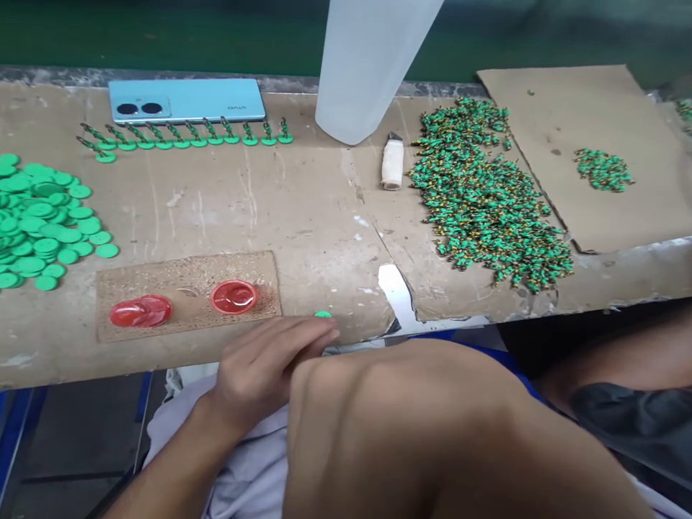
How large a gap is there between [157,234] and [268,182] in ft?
0.450

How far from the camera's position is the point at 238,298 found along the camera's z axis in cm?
20.6

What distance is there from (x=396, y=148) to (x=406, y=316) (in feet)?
0.864

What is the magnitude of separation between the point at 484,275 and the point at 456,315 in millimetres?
72

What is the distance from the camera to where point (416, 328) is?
24.7 centimetres

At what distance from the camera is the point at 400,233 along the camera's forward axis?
0.884ft

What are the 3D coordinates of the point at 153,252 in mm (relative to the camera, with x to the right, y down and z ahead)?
(-191, -10, 202)

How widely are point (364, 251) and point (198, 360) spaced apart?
0.215 metres

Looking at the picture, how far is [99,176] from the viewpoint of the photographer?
0.203 meters

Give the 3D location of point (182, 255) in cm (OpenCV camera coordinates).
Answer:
(-16.4, -0.5, 20.7)

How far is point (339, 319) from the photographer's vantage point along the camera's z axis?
23.0cm

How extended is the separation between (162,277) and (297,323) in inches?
5.83

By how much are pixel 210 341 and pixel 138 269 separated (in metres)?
0.114

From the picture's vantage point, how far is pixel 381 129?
30.1cm

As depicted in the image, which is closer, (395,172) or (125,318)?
(125,318)

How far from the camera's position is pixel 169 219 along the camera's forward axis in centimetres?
21.2

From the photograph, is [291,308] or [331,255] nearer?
[291,308]

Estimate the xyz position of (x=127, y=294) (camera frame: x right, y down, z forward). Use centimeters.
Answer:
(-20.3, 4.4, 18.6)

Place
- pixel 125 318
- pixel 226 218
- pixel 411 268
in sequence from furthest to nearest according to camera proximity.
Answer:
pixel 411 268 → pixel 226 218 → pixel 125 318

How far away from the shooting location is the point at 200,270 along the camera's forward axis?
205mm

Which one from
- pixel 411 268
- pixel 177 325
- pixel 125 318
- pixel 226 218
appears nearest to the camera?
pixel 125 318

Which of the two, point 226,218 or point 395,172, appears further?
point 395,172

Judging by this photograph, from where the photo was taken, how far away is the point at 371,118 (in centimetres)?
25.0
